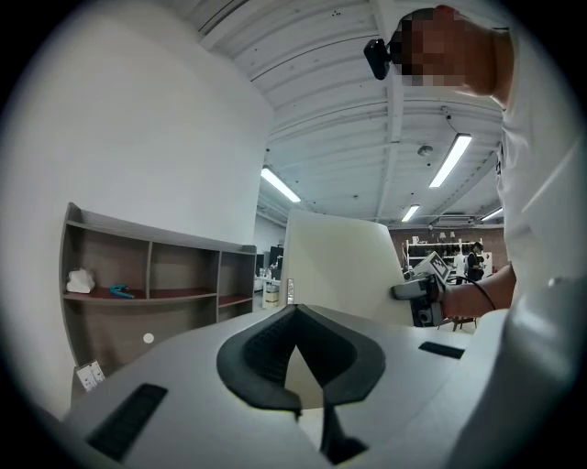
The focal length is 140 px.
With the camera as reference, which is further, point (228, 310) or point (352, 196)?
point (352, 196)

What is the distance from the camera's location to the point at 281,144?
1936 millimetres

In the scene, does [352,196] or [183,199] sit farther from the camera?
[352,196]

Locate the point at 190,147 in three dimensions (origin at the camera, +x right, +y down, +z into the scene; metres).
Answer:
(-0.570, -0.479, 0.580)

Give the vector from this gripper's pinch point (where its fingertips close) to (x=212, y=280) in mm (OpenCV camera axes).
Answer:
(-424, 182, 516)

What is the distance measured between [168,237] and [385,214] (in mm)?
5472

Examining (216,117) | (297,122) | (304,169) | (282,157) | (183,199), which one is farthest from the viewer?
(304,169)

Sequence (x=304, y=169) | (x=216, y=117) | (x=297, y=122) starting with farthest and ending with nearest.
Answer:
(x=304, y=169) > (x=297, y=122) > (x=216, y=117)

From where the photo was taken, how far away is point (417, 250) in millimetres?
3905

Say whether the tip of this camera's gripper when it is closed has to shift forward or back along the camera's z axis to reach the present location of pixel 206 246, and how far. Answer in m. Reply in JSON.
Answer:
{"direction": "forward", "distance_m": 0.460}

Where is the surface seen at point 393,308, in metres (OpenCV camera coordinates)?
(0.187, 0.139, 0.209)

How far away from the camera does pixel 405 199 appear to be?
3208 mm

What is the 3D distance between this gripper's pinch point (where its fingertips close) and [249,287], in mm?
841

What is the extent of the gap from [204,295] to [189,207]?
0.44 metres

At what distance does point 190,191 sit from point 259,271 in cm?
330.9

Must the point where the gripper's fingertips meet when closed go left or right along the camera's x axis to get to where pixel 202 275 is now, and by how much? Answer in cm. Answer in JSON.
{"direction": "left", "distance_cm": 50.2}

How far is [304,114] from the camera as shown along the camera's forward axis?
1417mm

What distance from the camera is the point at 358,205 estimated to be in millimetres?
4021

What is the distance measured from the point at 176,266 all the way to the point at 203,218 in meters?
0.28

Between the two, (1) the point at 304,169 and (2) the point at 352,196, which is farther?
(2) the point at 352,196

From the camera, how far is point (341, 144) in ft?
6.06

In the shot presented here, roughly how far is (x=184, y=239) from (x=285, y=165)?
7.849 feet

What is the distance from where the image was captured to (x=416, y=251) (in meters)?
3.92

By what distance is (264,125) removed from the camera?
3.883ft

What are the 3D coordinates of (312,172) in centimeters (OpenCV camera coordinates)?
(37.1, -127.2, 267.2)

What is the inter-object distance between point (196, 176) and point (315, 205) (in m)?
3.92

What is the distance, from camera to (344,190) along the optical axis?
3256 millimetres
